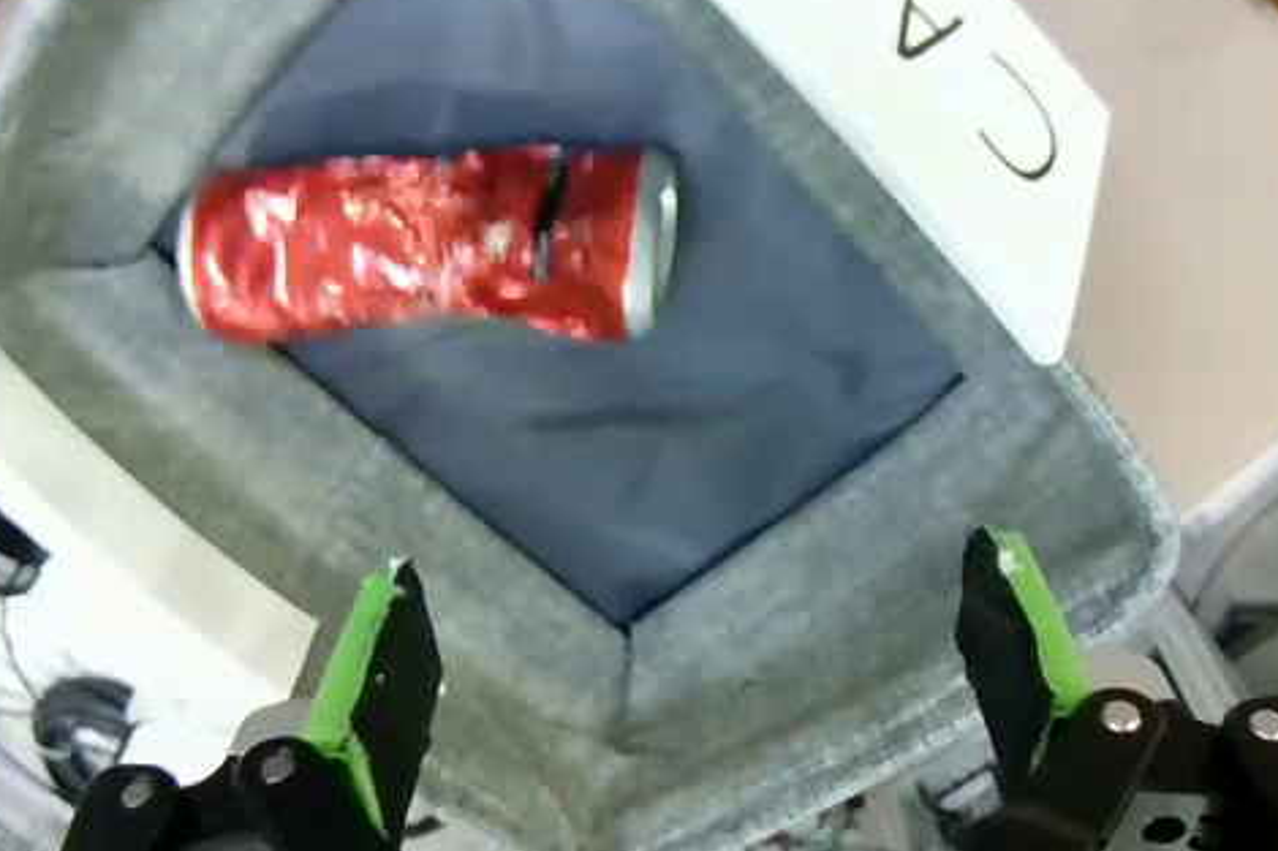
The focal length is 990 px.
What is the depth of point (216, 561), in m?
0.271
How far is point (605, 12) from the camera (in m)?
0.258
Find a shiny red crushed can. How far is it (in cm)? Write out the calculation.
Position in the image: (545, 235)
Edges: (426, 159), (427, 317)
Size in the image = sqrt((427 - 426)^2 + (317 - 159)^2) = 158 px
Physical size ≈ 4.2 cm
Depth = focal length * physical size / size in the image = 990 * 4.2 / 158 = 26.3 cm
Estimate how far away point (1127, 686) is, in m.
0.102
